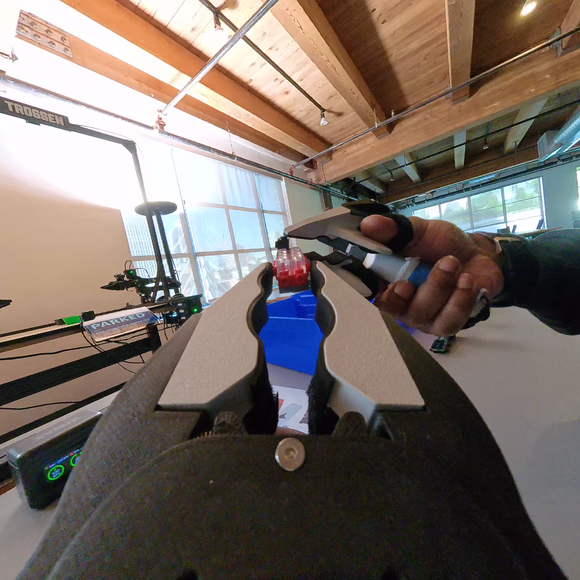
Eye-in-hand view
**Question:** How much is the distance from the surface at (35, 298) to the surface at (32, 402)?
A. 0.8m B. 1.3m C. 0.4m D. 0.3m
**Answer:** A

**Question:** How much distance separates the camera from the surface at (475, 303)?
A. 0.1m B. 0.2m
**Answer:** B

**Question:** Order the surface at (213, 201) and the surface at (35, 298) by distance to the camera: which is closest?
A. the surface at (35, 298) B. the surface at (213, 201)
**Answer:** A

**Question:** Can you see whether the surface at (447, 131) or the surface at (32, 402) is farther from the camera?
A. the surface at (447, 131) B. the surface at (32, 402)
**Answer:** A

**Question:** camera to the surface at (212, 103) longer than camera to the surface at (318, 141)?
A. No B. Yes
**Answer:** A

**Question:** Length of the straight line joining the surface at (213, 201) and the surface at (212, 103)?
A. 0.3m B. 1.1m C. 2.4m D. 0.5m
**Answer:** B

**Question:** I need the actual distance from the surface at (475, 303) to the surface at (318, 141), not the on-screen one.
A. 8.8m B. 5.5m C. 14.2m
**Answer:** B

